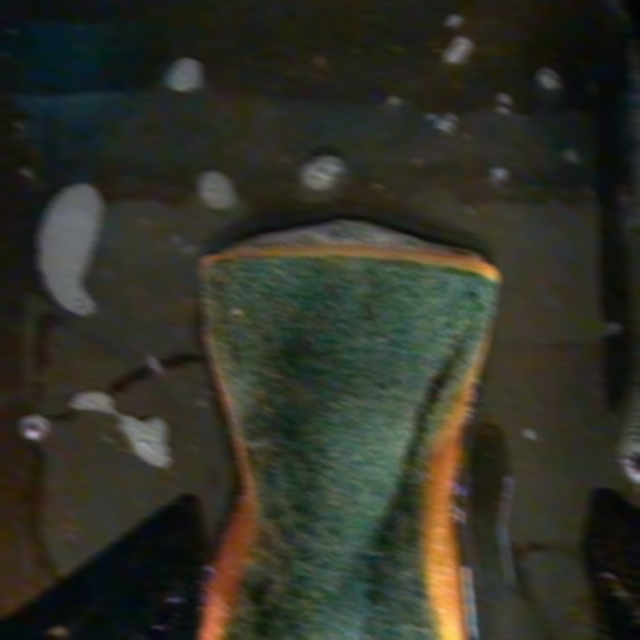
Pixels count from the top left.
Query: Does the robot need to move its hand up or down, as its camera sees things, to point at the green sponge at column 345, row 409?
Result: up
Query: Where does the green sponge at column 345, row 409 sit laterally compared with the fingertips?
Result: 8 millimetres left
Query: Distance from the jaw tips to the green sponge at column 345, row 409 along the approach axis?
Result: approximately 12 millimetres
